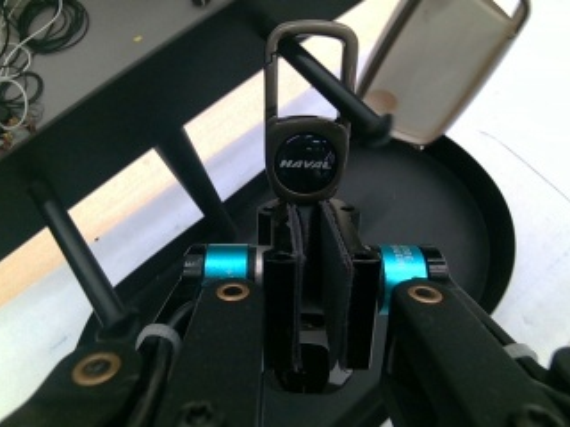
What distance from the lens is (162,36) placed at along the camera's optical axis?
1117 millimetres

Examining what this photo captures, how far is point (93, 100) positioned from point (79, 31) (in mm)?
1306

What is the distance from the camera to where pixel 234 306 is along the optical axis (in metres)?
0.068

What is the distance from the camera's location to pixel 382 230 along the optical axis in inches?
10.45

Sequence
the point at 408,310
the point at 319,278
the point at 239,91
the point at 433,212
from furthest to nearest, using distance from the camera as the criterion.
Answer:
the point at 239,91 > the point at 433,212 > the point at 319,278 > the point at 408,310

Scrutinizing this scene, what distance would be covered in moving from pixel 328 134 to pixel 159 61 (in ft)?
0.131

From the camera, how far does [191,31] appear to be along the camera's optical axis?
0.271ft

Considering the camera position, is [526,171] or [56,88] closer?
[526,171]

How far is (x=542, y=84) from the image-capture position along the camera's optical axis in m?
0.299

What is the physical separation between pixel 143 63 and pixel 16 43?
1.371 m

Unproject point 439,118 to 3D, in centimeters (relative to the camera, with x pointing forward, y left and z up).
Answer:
(15.3, -6.0, 3.7)

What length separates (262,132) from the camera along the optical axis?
0.298m

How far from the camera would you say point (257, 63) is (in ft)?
0.291

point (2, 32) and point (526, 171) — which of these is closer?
point (526, 171)

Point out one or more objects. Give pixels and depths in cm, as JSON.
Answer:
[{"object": "round HAVAL badge", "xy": [305, 166], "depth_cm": 8.8}, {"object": "tray", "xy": [478, 214], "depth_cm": 26.4}]

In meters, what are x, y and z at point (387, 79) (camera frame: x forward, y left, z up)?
(0.148, -0.039, 0.051)

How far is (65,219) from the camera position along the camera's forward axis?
81 mm

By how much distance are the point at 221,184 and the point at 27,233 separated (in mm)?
195
